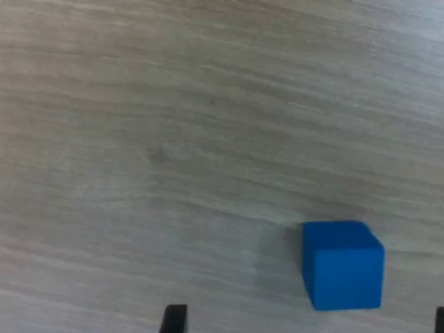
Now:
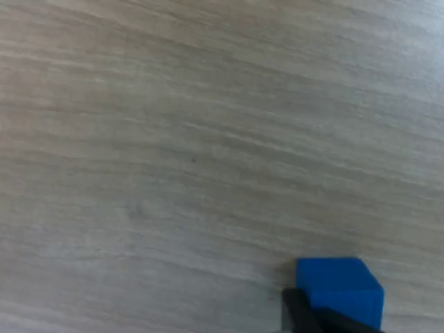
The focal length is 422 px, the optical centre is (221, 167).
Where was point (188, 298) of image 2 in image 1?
[207, 238]
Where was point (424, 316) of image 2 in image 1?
[435, 253]
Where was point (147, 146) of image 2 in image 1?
[167, 89]
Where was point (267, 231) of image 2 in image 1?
[283, 171]
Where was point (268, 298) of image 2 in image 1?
[284, 237]
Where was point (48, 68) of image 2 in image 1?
[71, 12]
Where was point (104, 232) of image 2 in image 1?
[127, 174]
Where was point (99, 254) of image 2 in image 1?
[123, 196]
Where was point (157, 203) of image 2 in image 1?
[177, 145]
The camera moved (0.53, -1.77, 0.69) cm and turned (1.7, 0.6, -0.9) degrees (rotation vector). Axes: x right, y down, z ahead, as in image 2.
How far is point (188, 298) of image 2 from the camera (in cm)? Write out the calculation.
In image 1: (207, 238)
Lens distortion: small
With the camera's turn undone = (207, 238) rotated by (-1.7, -0.6, 0.9) degrees = (201, 251)
Disparity in y = 251 - 298 = -47 px
Pixels from centre = 251 - 167 = 84 px
Depth = (focal length * move down - pixels from centre * move ahead) / disparity = (422 * (-1.77) - 84 * 0.69) / (-47) = (-746.94 - 57.96) / (-47) = -804.9 / (-47) = 17.1 cm
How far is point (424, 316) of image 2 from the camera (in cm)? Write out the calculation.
In image 1: (435, 253)
Lens distortion: small
With the camera's turn undone = (435, 253) rotated by (-1.7, -0.6, 0.9) degrees = (429, 269)
Disparity in y = 269 - 316 = -47 px
Pixels from centre = 269 - 167 = 102 px
Depth = (focal length * move down - pixels from centre * move ahead) / disparity = (422 * (-1.77) - 102 * 0.69) / (-47) = (-746.94 - 70.38) / (-47) = -817.32 / (-47) = 17.4 cm
